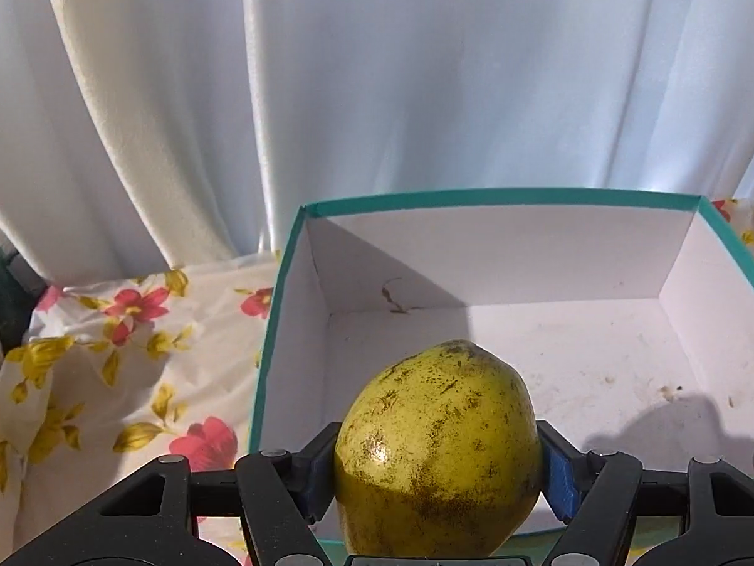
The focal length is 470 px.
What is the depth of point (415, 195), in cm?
29.4
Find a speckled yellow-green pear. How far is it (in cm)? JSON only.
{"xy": [436, 452], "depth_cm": 10.2}
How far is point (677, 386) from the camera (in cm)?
31.8
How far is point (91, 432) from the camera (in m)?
0.29
